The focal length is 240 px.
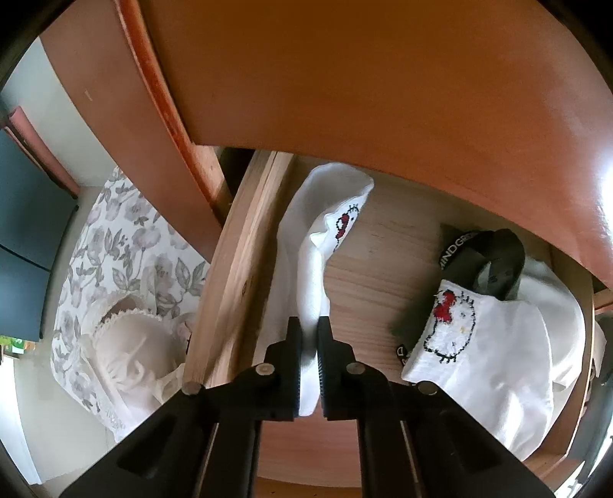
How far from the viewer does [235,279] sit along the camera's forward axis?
0.107m

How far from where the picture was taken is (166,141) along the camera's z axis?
6.3cm

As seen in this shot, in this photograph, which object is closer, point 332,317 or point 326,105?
point 326,105

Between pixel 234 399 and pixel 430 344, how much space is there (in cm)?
11.1

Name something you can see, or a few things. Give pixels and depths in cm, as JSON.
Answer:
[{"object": "black waistband", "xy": [483, 253], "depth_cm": 14.0}, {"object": "pale lacy garment", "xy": [127, 356], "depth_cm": 17.4}, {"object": "white undergarment", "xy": [307, 245], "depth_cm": 12.4}]

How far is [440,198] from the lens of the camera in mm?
186

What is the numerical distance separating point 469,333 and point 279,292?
0.126 meters

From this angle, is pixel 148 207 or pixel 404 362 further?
pixel 148 207

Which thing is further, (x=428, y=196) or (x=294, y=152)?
(x=428, y=196)

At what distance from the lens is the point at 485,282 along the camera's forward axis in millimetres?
128

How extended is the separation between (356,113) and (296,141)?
2.1cm

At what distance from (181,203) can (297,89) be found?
86mm

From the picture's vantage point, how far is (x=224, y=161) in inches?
3.92

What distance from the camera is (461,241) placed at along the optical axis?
0.504 feet

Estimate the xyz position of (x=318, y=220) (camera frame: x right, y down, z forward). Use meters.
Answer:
(0.007, -0.024, 0.130)

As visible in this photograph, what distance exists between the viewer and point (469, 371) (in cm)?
11.5

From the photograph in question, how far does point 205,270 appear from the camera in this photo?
1.100 ft

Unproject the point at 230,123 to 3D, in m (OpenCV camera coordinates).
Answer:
(-0.023, -0.043, 0.061)
